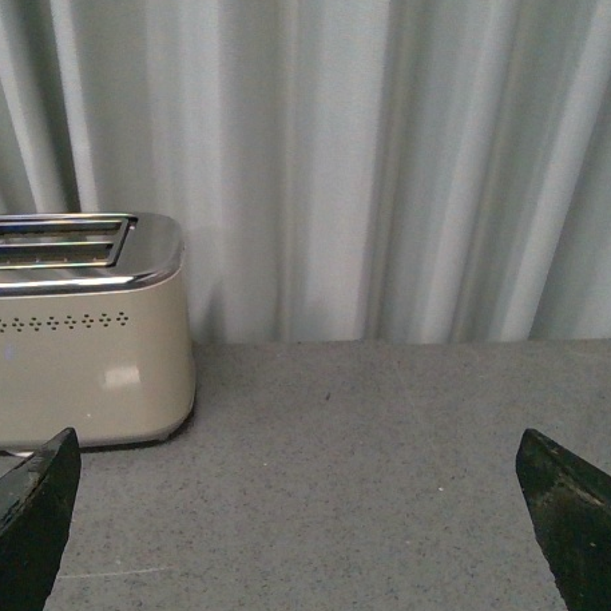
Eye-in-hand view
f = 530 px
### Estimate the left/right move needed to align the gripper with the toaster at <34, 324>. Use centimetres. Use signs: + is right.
-17.1

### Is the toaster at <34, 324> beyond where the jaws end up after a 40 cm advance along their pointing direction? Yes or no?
no

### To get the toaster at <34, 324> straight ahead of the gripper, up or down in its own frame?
down

